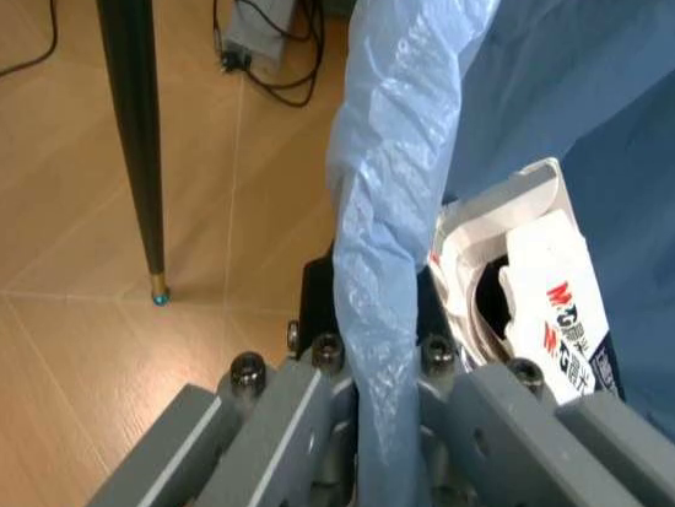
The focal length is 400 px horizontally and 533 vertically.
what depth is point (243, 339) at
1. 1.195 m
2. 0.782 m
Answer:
2
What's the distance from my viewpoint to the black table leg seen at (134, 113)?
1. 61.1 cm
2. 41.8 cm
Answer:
2
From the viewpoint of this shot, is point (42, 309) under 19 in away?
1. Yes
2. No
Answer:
2
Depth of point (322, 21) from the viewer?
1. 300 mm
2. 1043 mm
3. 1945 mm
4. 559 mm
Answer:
2
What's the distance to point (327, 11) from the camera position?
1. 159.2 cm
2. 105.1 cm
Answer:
2
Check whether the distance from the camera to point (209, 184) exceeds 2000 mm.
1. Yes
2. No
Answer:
2
